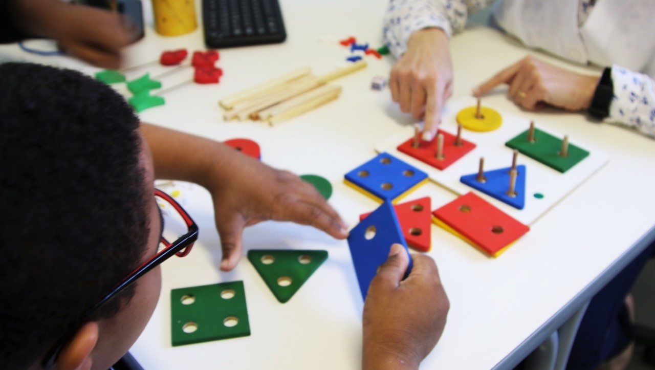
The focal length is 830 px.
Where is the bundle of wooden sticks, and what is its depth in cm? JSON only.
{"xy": [285, 95], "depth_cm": 100.5}
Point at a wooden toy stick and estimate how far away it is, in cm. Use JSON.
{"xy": [262, 88], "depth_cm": 102.6}
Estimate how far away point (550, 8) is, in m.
1.072
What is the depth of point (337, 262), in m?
0.774
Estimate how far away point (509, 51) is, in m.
1.123
